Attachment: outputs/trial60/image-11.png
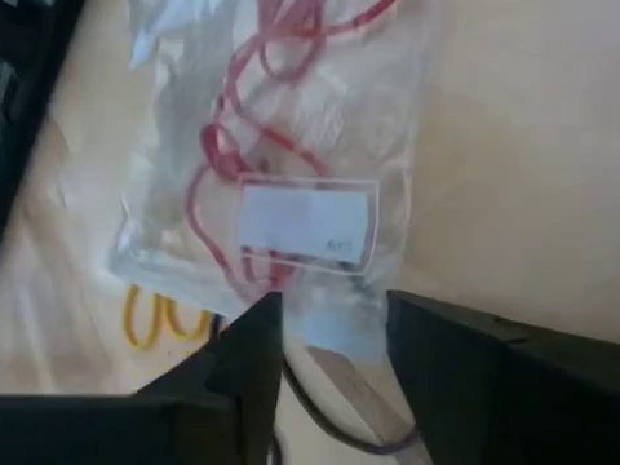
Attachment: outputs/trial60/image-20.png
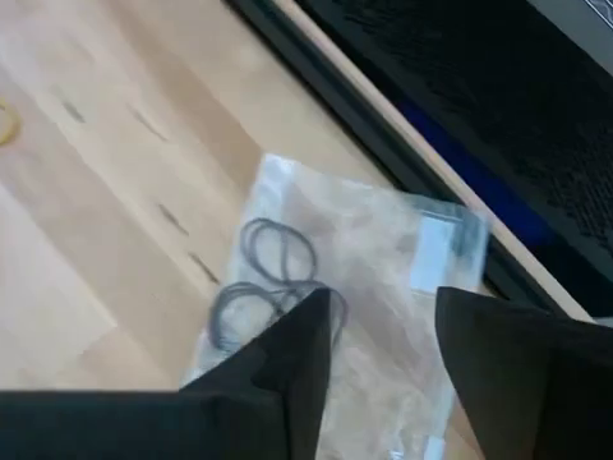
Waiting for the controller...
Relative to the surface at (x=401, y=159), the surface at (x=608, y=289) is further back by 17.6 cm.
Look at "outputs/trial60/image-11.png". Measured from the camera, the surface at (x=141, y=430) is 3.5 cm away.
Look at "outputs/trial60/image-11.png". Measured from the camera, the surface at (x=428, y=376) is 7.5 cm away.
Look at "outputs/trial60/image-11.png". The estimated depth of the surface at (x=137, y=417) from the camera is 3.5 cm.
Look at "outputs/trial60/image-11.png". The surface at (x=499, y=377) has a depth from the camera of 6.4 cm.
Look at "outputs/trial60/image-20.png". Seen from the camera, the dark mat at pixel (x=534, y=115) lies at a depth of 48.6 cm.
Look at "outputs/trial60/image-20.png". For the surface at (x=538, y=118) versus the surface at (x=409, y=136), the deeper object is the surface at (x=538, y=118).
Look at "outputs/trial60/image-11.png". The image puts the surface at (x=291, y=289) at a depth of 15.1 cm.
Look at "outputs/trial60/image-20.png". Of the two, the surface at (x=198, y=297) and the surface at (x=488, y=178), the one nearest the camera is the surface at (x=198, y=297).
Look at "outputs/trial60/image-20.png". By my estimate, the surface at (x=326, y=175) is 27.8 cm from the camera.
